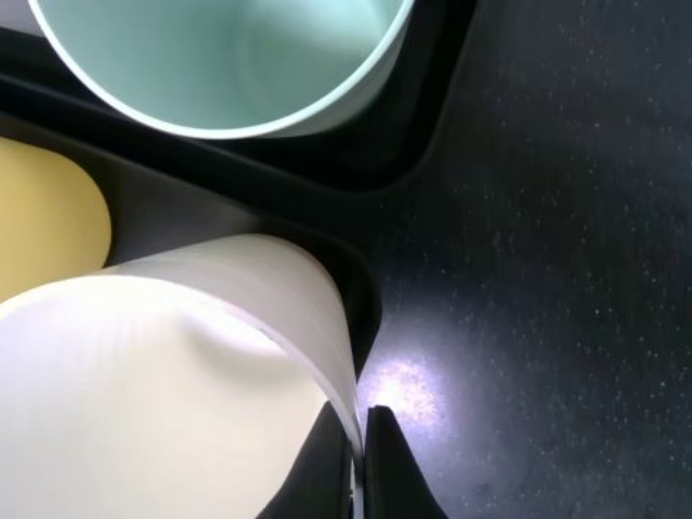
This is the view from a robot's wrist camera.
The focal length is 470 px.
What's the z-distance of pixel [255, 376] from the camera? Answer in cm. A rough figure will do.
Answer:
Looks like 15 cm.
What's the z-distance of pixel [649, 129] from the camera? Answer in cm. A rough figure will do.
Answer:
Looks like 16 cm.
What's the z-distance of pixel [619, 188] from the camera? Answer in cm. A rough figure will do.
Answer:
Looks like 16 cm.
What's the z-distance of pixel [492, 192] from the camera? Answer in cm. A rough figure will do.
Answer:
Looks like 17 cm.
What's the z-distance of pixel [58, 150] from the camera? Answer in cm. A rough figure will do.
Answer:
Looks like 19 cm.
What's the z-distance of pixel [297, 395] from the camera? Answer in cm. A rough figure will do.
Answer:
Looks like 15 cm.
